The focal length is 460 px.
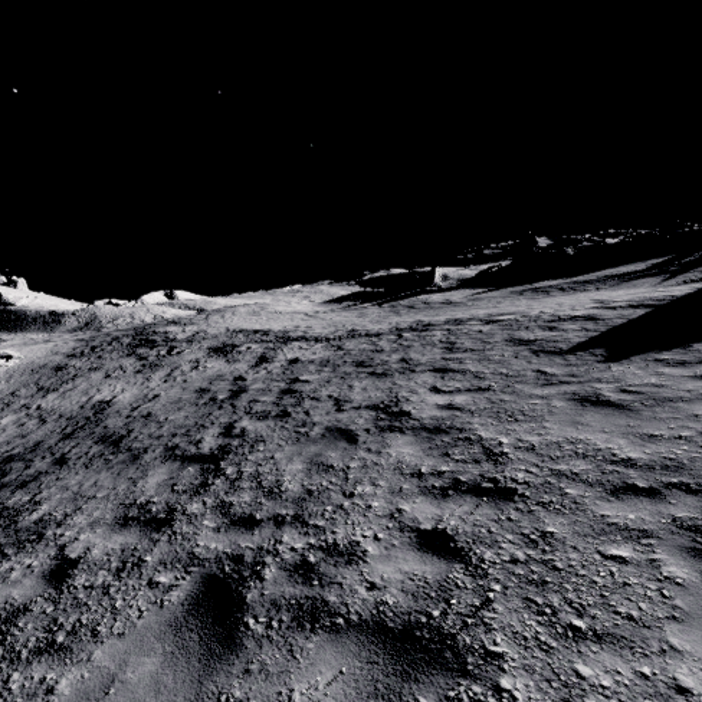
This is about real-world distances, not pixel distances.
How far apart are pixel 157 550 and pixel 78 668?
1.59 m

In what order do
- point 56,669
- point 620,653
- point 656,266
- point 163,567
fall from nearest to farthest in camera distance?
1. point 620,653
2. point 56,669
3. point 163,567
4. point 656,266

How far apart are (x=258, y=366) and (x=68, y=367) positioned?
13.8 m

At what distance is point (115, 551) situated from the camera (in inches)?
211

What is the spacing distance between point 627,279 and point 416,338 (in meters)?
16.3

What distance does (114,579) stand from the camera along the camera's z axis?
4.76m

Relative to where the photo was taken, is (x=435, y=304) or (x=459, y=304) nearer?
(x=459, y=304)

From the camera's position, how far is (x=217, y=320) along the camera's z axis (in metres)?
38.9

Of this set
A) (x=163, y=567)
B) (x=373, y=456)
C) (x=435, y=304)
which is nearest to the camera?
(x=163, y=567)

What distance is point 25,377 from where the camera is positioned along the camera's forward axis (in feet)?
80.5

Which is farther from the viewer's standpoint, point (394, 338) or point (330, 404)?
point (394, 338)

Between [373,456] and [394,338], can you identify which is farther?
[394,338]

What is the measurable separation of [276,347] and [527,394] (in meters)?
15.7

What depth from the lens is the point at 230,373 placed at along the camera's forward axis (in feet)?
56.0

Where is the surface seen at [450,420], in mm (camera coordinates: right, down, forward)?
(1632, 1134, 7314)

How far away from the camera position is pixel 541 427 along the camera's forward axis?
6.29 meters

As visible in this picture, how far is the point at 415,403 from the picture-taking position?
8.66 m

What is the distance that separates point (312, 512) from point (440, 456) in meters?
1.86

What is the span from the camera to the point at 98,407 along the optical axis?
15887 millimetres

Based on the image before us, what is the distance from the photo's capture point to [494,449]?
5889 mm

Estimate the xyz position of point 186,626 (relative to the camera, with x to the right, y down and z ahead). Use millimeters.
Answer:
(-1318, 2234, 3772)

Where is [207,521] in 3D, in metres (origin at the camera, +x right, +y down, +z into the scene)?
(-1.69, 2.05, 5.59)

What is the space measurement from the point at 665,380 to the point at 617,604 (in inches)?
220
